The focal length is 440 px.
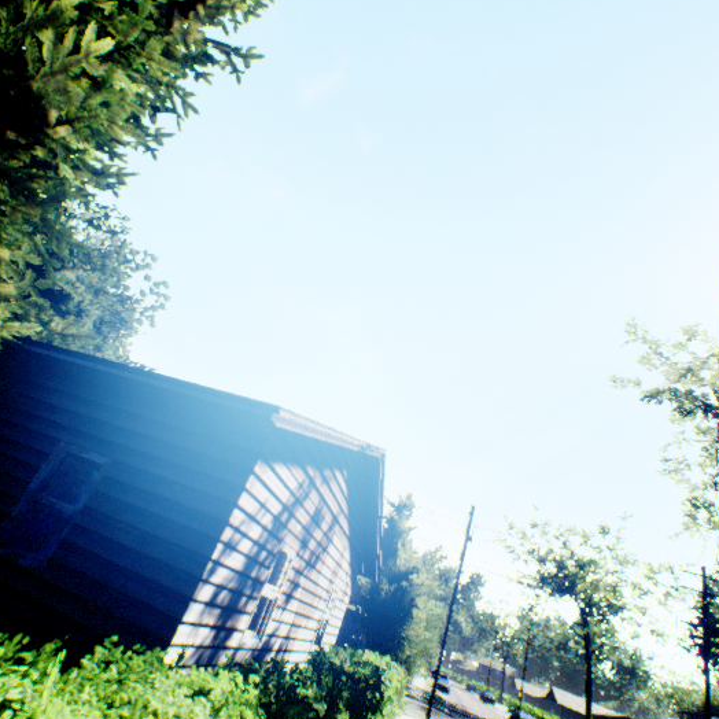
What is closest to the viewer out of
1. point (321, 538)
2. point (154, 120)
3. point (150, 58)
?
point (150, 58)

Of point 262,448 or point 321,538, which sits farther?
point 321,538

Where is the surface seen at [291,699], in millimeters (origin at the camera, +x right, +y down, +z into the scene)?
(-700, 3483, 4325)

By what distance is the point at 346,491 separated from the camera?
10.7m

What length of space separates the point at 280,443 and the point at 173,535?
6.06ft

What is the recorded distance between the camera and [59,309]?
1130 inches

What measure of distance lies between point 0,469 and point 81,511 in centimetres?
171

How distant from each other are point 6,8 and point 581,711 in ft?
342

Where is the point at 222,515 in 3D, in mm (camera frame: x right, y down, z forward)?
(-1750, 2006, 5450)

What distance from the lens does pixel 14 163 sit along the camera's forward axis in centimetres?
682

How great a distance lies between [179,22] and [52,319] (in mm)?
7536

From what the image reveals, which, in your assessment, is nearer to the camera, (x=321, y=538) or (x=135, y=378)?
(x=135, y=378)

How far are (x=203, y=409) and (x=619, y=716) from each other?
102 meters

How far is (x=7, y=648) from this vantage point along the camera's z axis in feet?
8.40

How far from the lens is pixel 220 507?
5.51 m

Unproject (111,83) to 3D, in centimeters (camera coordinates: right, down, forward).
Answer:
(-415, -458, 731)

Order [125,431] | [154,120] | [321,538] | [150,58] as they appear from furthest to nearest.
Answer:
[154,120] > [321,538] > [150,58] > [125,431]

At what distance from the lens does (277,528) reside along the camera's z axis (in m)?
6.96

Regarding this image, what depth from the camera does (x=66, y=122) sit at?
7035mm

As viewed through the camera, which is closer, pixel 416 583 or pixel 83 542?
pixel 83 542

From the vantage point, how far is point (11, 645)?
259 centimetres

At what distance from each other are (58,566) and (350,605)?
162ft

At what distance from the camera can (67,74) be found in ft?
21.2
